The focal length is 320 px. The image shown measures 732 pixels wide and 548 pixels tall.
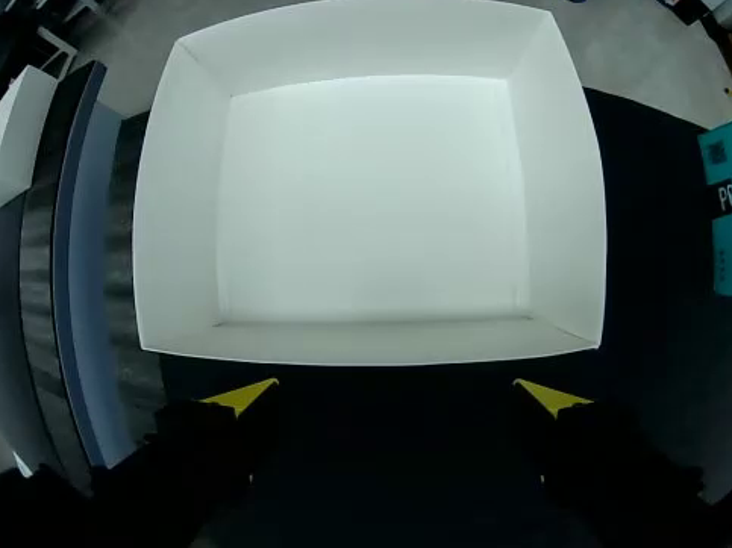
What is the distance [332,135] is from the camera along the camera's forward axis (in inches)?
13.63

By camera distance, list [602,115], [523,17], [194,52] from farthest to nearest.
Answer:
[602,115], [194,52], [523,17]

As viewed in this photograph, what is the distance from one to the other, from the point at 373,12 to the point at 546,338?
1.097 feet

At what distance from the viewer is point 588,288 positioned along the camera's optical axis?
8.22 inches

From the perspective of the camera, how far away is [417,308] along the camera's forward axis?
343 mm

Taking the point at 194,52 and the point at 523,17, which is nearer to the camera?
the point at 523,17

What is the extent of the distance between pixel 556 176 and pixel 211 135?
0.383m

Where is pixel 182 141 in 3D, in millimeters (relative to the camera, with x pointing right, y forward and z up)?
(-196, 276, 135)

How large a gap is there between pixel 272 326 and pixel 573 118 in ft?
1.182

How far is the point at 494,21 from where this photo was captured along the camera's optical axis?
8.67 inches

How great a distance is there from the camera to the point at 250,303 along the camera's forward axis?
1.182ft

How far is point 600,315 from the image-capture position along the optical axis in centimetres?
19.1

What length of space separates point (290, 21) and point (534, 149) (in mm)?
286

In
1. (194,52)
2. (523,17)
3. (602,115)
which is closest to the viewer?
(523,17)

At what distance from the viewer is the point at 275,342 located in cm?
26.5

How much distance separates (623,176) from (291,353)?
453 mm

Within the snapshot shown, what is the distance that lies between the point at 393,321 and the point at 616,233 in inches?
12.18

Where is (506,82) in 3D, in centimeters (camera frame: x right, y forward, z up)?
(17.3, 32.4, 24.3)

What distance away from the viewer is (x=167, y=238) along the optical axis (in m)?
0.267

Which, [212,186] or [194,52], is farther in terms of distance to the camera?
[212,186]

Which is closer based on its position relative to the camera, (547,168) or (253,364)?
(547,168)

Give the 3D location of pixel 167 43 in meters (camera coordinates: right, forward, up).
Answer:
(-0.277, 0.281, 0.301)

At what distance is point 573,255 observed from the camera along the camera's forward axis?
23.2 cm
